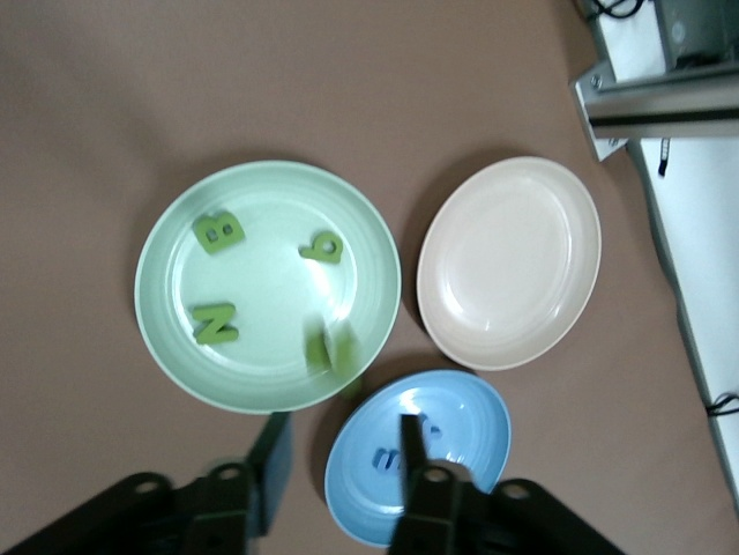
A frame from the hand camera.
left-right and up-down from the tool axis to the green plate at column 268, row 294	left: 7.3 centimetres; up: 3.6 centimetres
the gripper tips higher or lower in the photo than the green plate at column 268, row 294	lower
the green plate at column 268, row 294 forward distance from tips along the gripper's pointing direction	19.4 centimetres
